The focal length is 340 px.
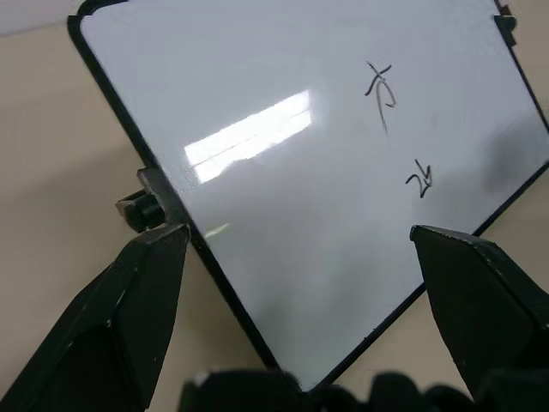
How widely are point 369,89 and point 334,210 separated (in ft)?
0.243

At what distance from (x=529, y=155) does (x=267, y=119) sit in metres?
0.220

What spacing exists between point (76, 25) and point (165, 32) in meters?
0.034

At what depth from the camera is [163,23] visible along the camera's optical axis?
0.143m

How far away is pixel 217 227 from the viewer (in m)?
0.142

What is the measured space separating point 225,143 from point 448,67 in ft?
0.548

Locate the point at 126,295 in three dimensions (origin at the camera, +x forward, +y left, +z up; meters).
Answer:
(0.064, 0.028, -0.017)

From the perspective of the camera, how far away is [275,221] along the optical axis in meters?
0.154

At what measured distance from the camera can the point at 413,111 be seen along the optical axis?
0.658ft

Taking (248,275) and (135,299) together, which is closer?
(135,299)

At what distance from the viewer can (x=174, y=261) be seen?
9.3 cm

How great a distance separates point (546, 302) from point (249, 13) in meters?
0.164

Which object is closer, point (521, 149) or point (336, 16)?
point (336, 16)

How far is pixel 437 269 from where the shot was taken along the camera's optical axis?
91mm

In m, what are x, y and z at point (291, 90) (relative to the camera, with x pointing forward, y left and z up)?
(0.166, -0.008, 0.058)

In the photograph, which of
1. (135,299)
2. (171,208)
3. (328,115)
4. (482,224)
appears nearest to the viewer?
(135,299)

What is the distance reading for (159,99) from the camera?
0.454 feet

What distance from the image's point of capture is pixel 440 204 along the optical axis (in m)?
0.201

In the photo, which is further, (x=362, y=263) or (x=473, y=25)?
(x=473, y=25)

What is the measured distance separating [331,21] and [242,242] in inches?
5.14

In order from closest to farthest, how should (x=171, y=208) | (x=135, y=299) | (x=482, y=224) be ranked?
(x=135, y=299) < (x=171, y=208) < (x=482, y=224)

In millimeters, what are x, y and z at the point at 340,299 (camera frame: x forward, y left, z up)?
(162, -32, -44)

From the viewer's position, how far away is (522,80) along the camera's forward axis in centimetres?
26.1
